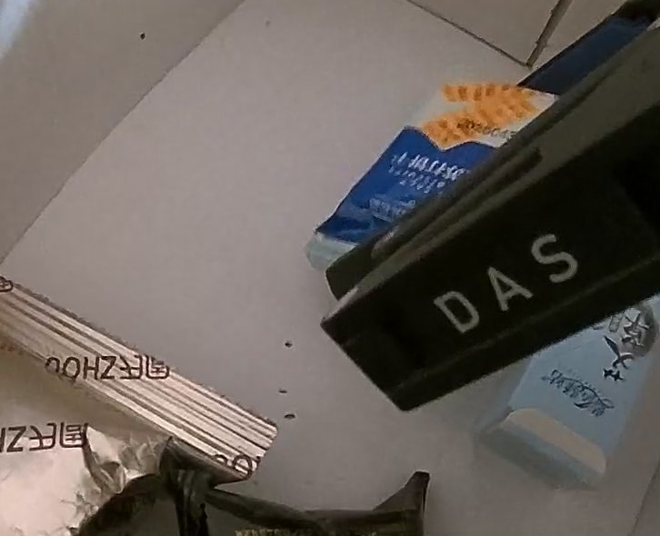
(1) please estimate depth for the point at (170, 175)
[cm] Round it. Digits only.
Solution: 21
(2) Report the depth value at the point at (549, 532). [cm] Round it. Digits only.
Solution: 17
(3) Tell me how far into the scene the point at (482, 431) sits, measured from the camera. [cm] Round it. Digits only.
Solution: 17
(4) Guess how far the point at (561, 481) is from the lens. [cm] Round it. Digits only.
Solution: 17
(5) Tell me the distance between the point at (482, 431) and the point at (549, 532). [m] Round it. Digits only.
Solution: 0.04
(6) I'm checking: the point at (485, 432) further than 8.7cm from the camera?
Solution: yes
